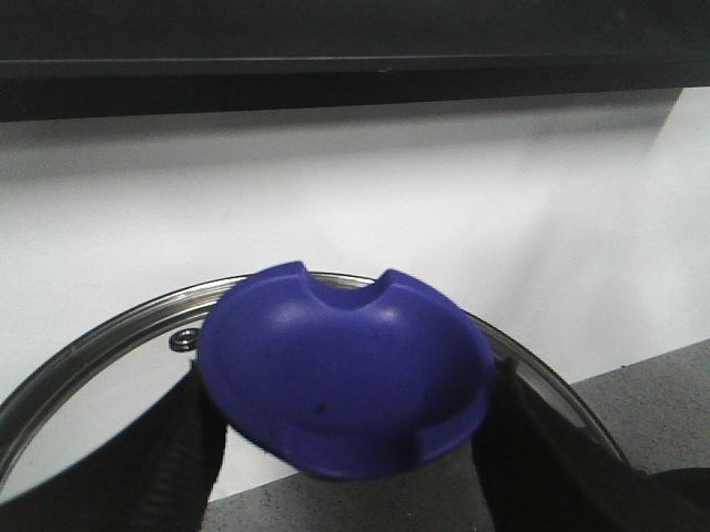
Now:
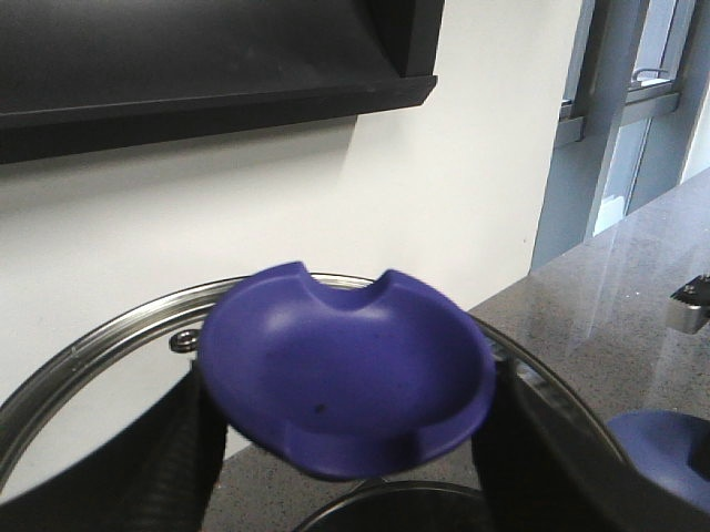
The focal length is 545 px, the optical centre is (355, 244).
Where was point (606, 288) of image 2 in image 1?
out of view
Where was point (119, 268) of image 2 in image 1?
[442, 214]
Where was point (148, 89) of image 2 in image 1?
[536, 43]
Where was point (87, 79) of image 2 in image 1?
[491, 31]
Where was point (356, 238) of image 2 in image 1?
[647, 224]
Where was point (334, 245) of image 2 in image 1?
[624, 227]
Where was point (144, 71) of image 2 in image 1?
[534, 27]
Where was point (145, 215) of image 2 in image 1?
[473, 169]
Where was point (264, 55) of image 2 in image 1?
[633, 18]
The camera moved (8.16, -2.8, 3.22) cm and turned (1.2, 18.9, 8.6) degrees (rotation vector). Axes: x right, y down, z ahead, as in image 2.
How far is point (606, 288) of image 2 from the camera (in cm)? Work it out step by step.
In image 1: out of view, so can't triangulate
Depth ≈ 80.2 cm
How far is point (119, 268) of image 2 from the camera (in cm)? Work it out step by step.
In image 1: (442, 214)
Lens distortion: small
With the camera's turn undone = (442, 214) rotated by (-1.2, -18.9, -8.6) degrees = (257, 226)
Shift in x = 257 - 119 = 138 px
Pixels from centre = 257 - 355 = -98 px
Depth = (focal length * move right - pixels from centre * move ahead) / shift = (545 * 8.16 - (-98) * 3.22) / 138 = (4447.2 - (-315.56)) / 138 = 4762.76 / 138 = 34.5 cm
